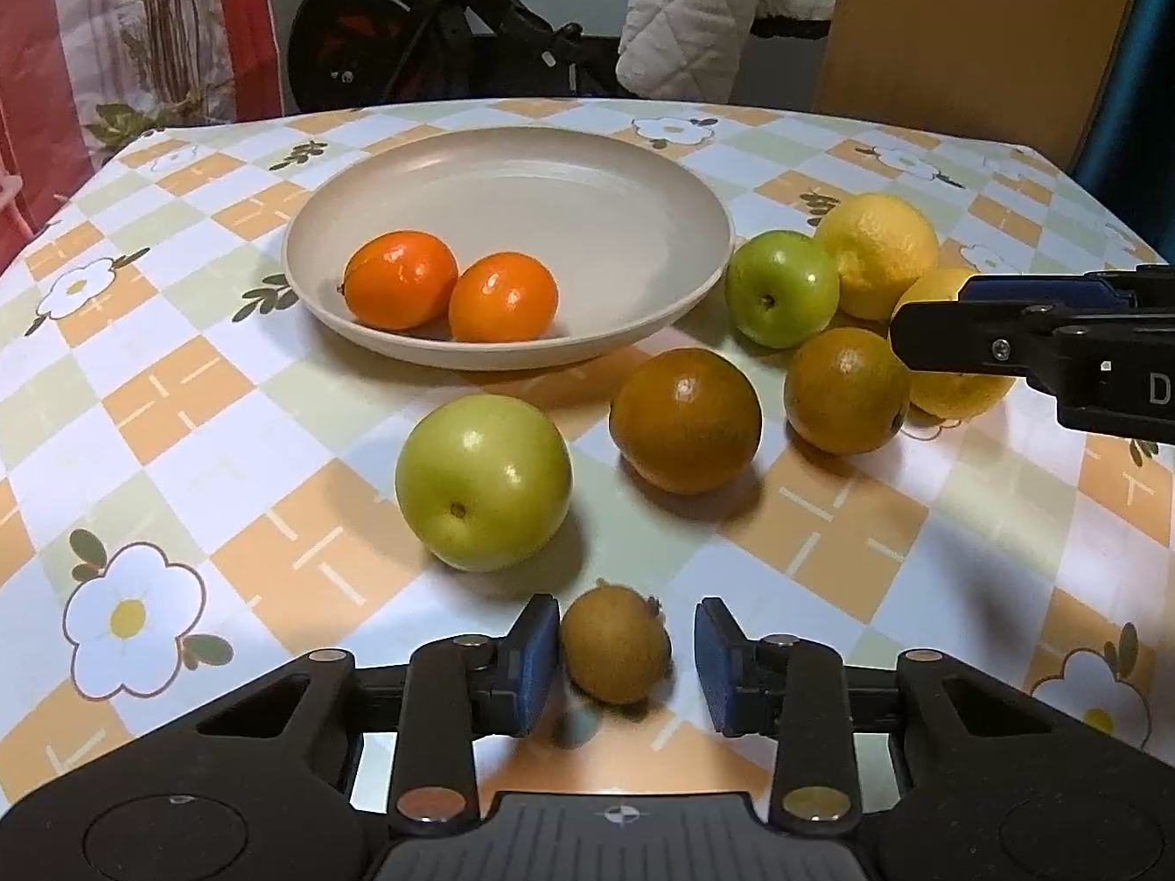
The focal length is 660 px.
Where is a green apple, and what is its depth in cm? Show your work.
Location: (486, 463)
Opposite edges: (406, 521), (564, 442)
Size in pixels = √((564 - 406)² + (521 - 442)²) = 177 px
Actual size ≈ 4.6 cm
Depth = focal length · actual size / size in pixels = 660 · 4.6 / 177 = 17.2 cm
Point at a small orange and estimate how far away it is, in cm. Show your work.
Location: (505, 293)
Opposite edges: (451, 297), (557, 297)
Size in pixels = 557 - 451 = 106 px
Actual size ≈ 3.8 cm
Depth = focal length · actual size / size in pixels = 660 · 3.8 / 106 = 23.7 cm
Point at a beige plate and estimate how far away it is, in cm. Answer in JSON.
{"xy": [631, 238], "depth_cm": 29.6}
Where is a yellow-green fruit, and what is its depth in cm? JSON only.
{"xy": [947, 396], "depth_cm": 21.6}
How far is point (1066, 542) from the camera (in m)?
0.205
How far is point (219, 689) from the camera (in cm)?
14.8
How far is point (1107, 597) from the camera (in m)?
0.190
